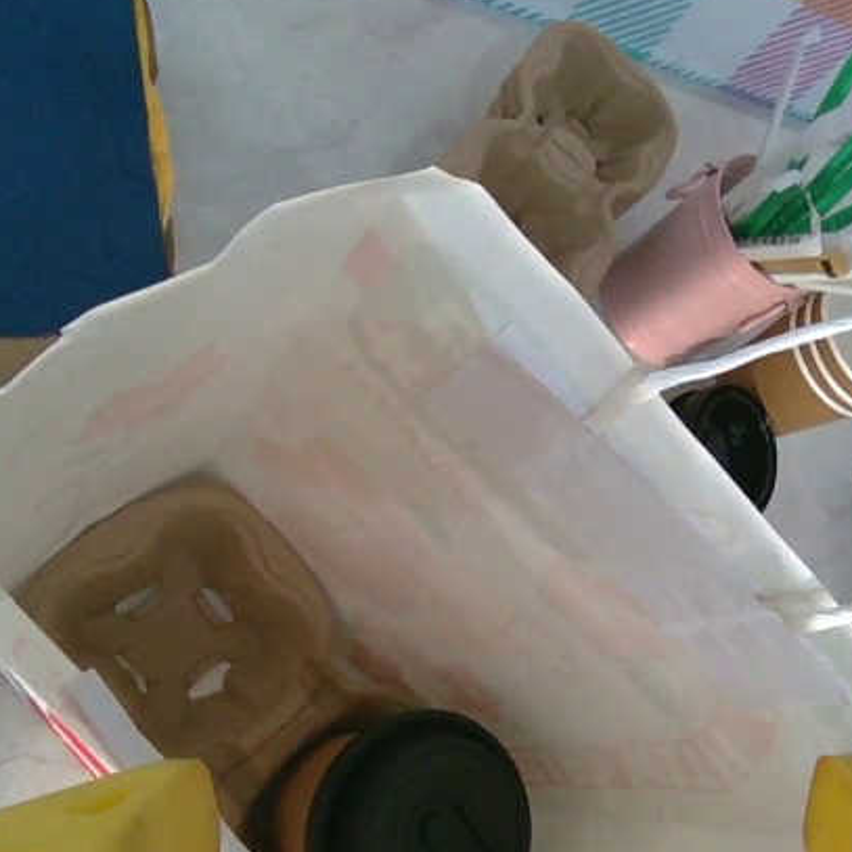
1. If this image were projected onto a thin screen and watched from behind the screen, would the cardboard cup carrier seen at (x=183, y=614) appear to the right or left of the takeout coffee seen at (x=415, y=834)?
Right.
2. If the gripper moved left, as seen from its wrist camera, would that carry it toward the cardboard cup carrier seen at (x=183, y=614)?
Yes.
